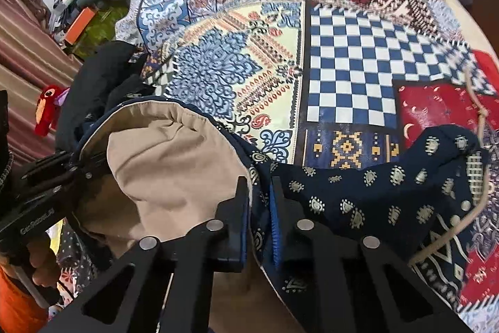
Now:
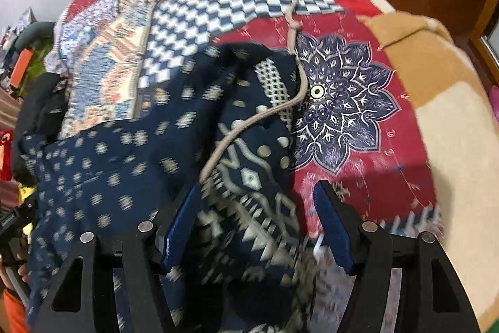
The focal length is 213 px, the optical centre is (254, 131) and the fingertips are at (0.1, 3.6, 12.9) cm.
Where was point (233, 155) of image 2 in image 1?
[449, 251]
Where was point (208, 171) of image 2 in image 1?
[418, 259]
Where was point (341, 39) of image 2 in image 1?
out of view
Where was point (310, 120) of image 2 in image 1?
[481, 214]
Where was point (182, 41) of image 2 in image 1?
[360, 74]
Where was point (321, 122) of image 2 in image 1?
[487, 217]
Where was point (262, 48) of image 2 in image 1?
[470, 136]
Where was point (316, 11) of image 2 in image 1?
[481, 89]
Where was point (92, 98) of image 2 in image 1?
[216, 105]
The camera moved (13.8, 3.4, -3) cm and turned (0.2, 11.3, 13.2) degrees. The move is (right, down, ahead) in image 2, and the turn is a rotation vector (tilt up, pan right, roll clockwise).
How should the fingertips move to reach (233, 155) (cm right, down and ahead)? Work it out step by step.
Same point in image 1: (449, 251)
Lens distortion: too large to triangulate
Depth ≈ 13.2 cm
Right of the camera = (x - centre x) × depth / focal length = (233 - 254) × 13.2 / 213 = -1.3 cm
Down from the camera = (y - centre y) × depth / focal length = (155 - 131) × 13.2 / 213 = 1.5 cm
From the fingertips = (right, down, depth) - fingertips = (-1.3, 1.5, 13.2) - (0.1, 3.6, 12.9) = (-1.4, -2.1, 0.3) cm
Between the fingers? no
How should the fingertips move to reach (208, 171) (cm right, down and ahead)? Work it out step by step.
Same point in image 1: (418, 259)
Lens distortion: too large to triangulate
Depth ≈ 13.7 cm
Right of the camera = (x - centre x) × depth / focal length = (208 - 254) × 13.7 / 213 = -3.0 cm
Down from the camera = (y - centre y) × depth / focal length = (171 - 131) × 13.7 / 213 = 2.6 cm
From the fingertips = (right, down, depth) - fingertips = (-3.0, 2.6, 13.7) - (0.1, 3.6, 12.9) = (-3.1, -1.0, 0.8) cm
Between the fingers? maybe
